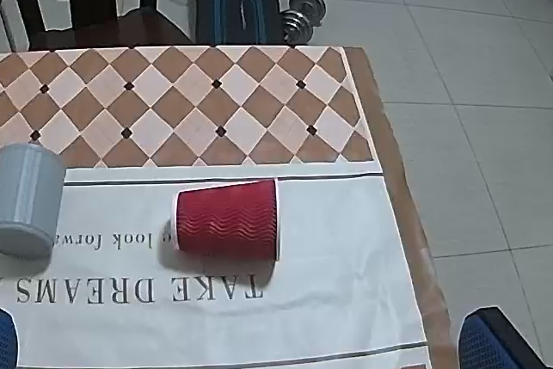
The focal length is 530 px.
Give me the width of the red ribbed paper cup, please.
Approximately 4.1 inches

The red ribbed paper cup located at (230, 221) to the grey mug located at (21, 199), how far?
Approximately 8.3 inches

